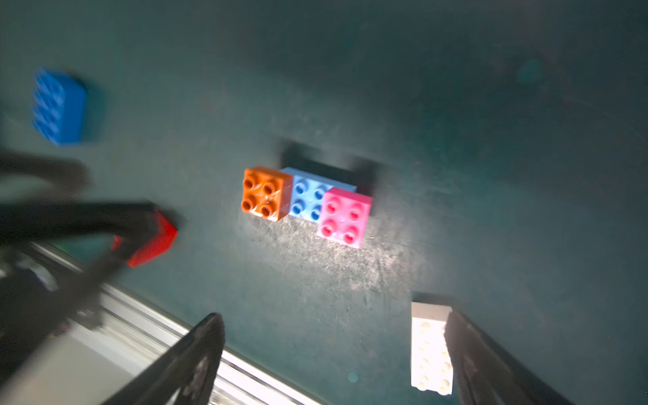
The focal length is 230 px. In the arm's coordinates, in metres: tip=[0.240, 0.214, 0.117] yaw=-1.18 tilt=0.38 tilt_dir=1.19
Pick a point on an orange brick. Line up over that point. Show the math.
Orange brick: at (266, 183)
Spot straight below the gripper: (362, 236)
Gap right in the image ~ -0.065 m
Gap up in the image ~ 0.047 m
Image right, in the arm's axes = (cos(yaw), sin(yaw)) = (cos(-1.18), sin(-1.18)) = (0.381, -0.925)
Image up, in the arm's axes = (-sin(yaw), cos(yaw)) = (0.925, 0.381)
Move = gap right * image right + gap up * image up = -0.065 * (0.381, -0.925) + 0.047 * (0.925, 0.381) = (0.019, 0.078) m
Goal = tip + move = (0.240, 0.214) + (0.019, 0.078) = (0.259, 0.292) m
Length of the move = sqrt(0.019**2 + 0.078**2) = 0.080 m
Lined up before moving (within 0.02 m)? 0.080 >= 0.02, so no
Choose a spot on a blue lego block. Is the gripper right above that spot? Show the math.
Blue lego block: at (311, 186)
Spot straight below the gripper: (362, 236)
Gap right in the image ~ -0.037 m
Gap up in the image ~ 0.043 m
Image right, in the arm's axes = (cos(yaw), sin(yaw)) = (cos(-1.18), sin(-1.18)) = (0.381, -0.925)
Image up, in the arm's axes = (-sin(yaw), cos(yaw)) = (0.925, 0.381)
Move = gap right * image right + gap up * image up = -0.037 * (0.381, -0.925) + 0.043 * (0.925, 0.381) = (0.026, 0.051) m
Goal = tip + move = (0.240, 0.214) + (0.026, 0.051) = (0.266, 0.265) m
Length of the move = sqrt(0.026**2 + 0.051**2) = 0.057 m
Lined up (within 0.02 m)? 0.057 >= 0.02, so no
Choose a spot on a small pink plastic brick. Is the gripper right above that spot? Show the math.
Small pink plastic brick: at (345, 206)
Spot straight below the gripper: (362, 236)
Gap right in the image ~ -0.008 m
Gap up in the image ~ 0.034 m
Image right, in the arm's axes = (cos(yaw), sin(yaw)) = (cos(-1.18), sin(-1.18)) = (0.381, -0.925)
Image up, in the arm's axes = (-sin(yaw), cos(yaw)) = (0.925, 0.381)
Move = gap right * image right + gap up * image up = -0.008 * (0.381, -0.925) + 0.034 * (0.925, 0.381) = (0.028, 0.020) m
Goal = tip + move = (0.240, 0.214) + (0.028, 0.020) = (0.268, 0.234) m
Length of the move = sqrt(0.028**2 + 0.020**2) = 0.034 m
Lined up (within 0.02 m)? 0.034 >= 0.02, so no
